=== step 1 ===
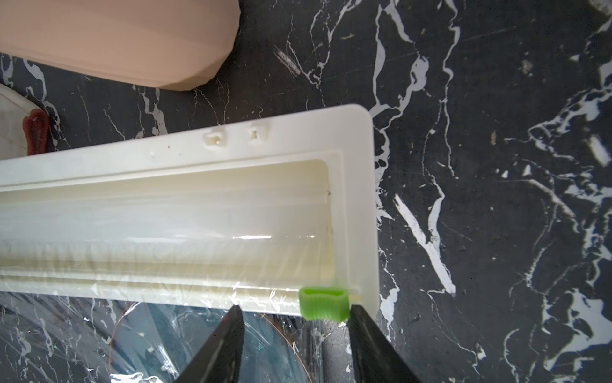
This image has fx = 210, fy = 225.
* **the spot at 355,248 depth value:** 97 mm.
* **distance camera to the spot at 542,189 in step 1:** 142 mm.
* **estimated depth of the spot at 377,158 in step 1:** 163 mm.
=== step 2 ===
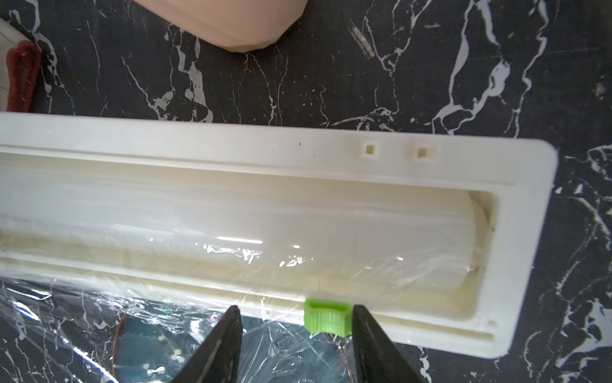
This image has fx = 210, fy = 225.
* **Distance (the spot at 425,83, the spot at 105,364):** 395 mm.
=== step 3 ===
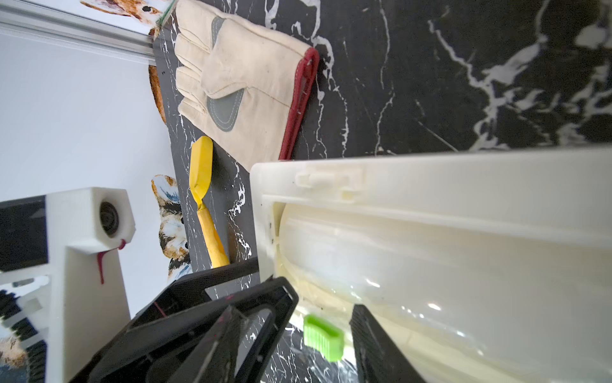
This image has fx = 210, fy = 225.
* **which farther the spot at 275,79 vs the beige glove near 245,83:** The beige glove near 245,83.
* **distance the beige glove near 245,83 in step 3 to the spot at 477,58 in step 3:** 190 mm.
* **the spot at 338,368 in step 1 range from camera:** 191 mm.
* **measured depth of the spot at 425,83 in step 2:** 155 mm.
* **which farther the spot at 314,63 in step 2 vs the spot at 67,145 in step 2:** The spot at 314,63 in step 2.
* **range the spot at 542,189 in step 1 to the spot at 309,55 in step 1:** 184 mm.
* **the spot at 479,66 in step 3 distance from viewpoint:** 109 mm.
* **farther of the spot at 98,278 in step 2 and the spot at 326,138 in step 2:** The spot at 98,278 in step 2.
